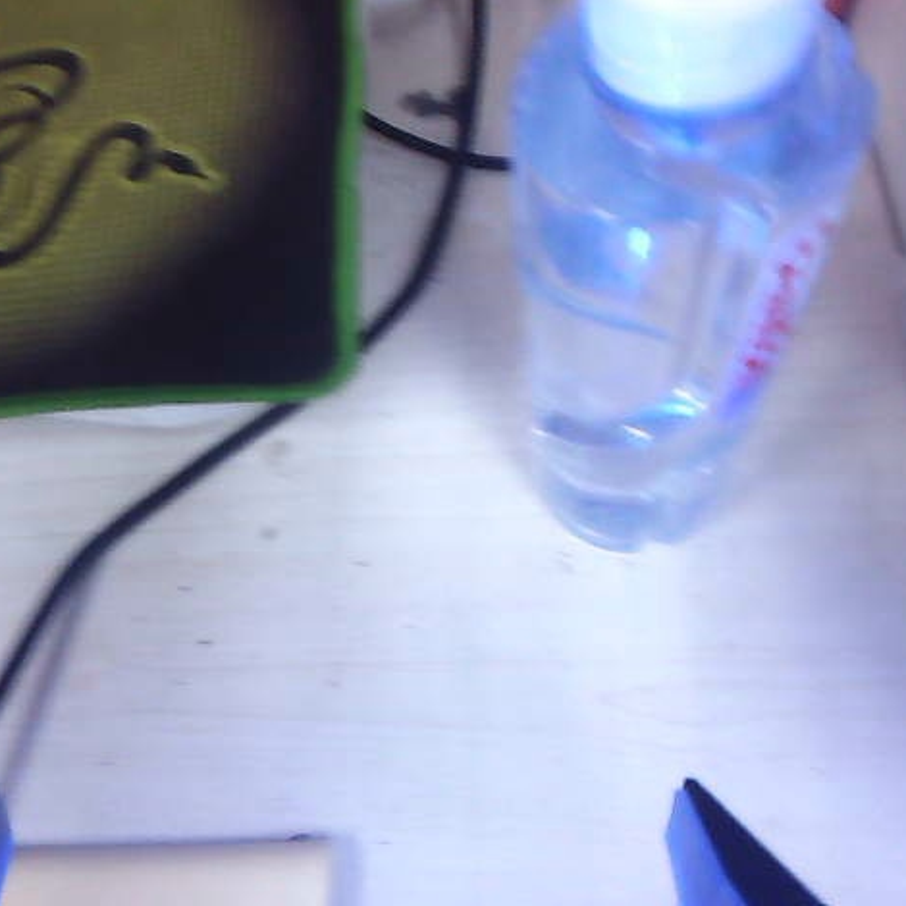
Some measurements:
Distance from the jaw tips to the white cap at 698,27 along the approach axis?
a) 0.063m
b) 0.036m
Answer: a
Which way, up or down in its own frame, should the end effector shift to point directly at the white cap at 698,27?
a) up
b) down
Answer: a
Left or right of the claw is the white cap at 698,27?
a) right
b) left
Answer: a
